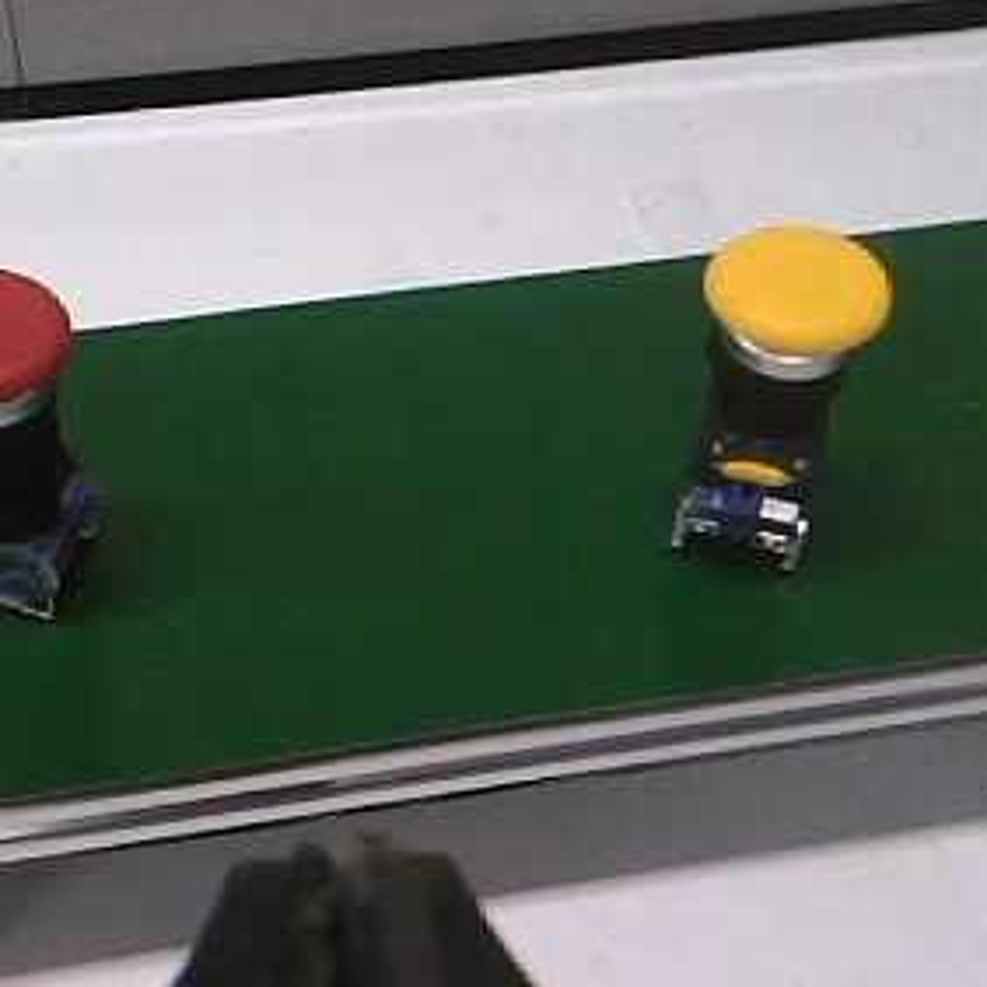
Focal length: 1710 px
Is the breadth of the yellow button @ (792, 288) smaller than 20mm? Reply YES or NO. NO
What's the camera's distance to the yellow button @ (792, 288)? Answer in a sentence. Seen from the camera, the yellow button @ (792, 288) lies at a depth of 358mm.
